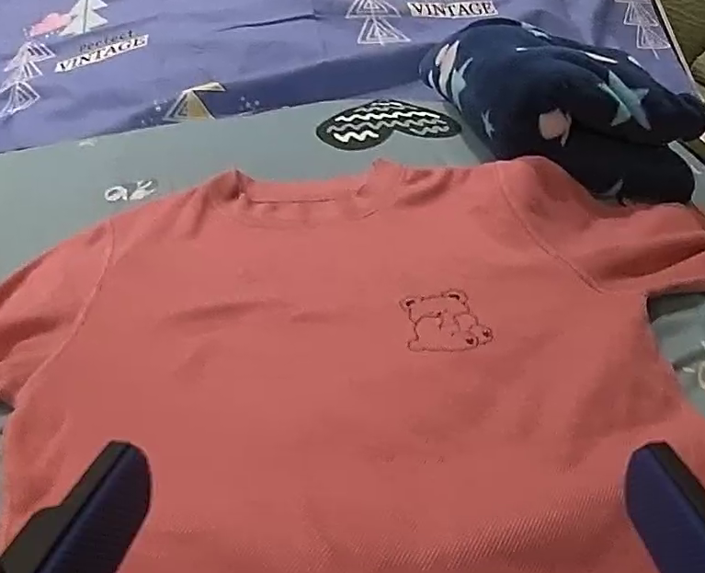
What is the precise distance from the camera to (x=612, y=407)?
26.9 centimetres

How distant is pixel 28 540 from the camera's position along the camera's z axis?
7.3 cm

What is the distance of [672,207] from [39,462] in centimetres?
48.7

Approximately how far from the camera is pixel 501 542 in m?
0.215

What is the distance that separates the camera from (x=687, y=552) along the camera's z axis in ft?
0.248

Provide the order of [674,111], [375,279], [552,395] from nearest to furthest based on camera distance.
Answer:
[552,395]
[375,279]
[674,111]

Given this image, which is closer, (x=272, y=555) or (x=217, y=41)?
(x=272, y=555)

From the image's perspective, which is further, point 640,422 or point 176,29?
point 176,29

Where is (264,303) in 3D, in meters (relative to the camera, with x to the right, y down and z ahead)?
(-0.053, 0.010, 0.337)

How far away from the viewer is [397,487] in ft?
0.786

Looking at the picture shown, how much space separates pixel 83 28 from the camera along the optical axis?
846 mm

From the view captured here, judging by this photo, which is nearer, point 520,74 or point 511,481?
point 511,481

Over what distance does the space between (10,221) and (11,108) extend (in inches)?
16.06

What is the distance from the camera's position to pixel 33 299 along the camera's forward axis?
0.336 meters

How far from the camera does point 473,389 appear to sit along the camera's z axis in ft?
0.933

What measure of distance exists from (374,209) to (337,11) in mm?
578

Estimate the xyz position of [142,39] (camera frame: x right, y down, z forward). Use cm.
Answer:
(-34.3, -39.6, 80.7)

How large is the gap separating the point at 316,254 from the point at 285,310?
5.7cm

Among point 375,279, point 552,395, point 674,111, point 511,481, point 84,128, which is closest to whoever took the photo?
point 511,481

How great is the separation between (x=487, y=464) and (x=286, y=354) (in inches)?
4.83

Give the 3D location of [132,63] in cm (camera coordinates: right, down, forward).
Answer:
(-33.8, -33.7, 77.1)

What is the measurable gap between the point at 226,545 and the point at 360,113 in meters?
0.458

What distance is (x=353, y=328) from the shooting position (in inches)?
12.61
